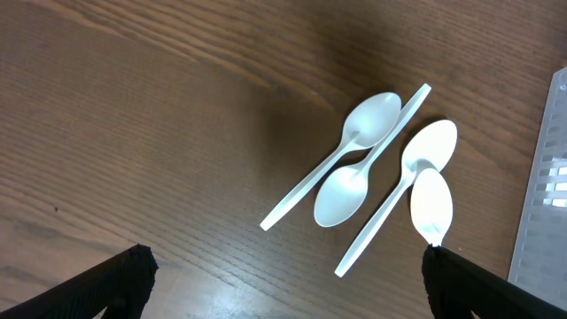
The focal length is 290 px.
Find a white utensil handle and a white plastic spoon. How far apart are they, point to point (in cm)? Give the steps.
White utensil handle: at (370, 229), depth ≈ 25.6 cm
White plastic spoon: at (431, 202), depth ≈ 25.1 cm
Offset across the image ≈ 5.8 cm
Depth offset = 25.6 - 25.1 = 0.5 cm
Straight-line distance = √(offset across the image² + depth offset²) = √(5.8² + 0.5²) = 5.8 cm
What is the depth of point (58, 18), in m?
0.279
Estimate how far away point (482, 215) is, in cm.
26.1
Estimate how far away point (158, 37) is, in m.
0.278
